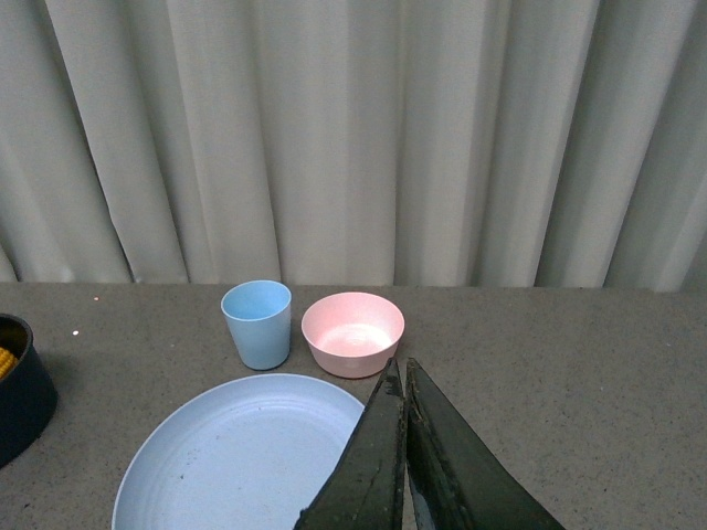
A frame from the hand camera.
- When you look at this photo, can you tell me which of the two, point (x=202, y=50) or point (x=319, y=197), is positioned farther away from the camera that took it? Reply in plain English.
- Of the pair point (x=202, y=50) and point (x=319, y=197), the one farther out is point (x=319, y=197).
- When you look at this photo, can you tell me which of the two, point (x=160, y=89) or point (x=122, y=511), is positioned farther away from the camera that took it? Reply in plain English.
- Of the pair point (x=160, y=89) and point (x=122, y=511), the one farther out is point (x=160, y=89).
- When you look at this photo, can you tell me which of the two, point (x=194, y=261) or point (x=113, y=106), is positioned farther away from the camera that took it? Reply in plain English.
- Of the pair point (x=194, y=261) and point (x=113, y=106), the one farther out is point (x=194, y=261).
